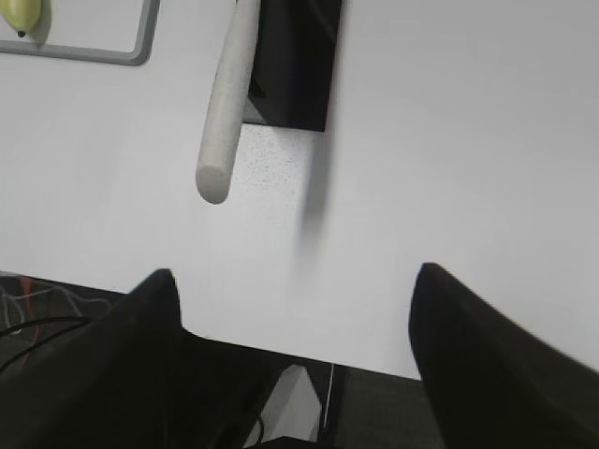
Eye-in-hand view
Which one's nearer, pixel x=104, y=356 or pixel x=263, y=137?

Pixel x=104, y=356

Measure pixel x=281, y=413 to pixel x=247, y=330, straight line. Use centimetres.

46.9 centimeters

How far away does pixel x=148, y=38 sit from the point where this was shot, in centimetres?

41.4 centimeters

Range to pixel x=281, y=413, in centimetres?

77.8 centimeters

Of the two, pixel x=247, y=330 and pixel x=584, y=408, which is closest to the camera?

Pixel x=584, y=408

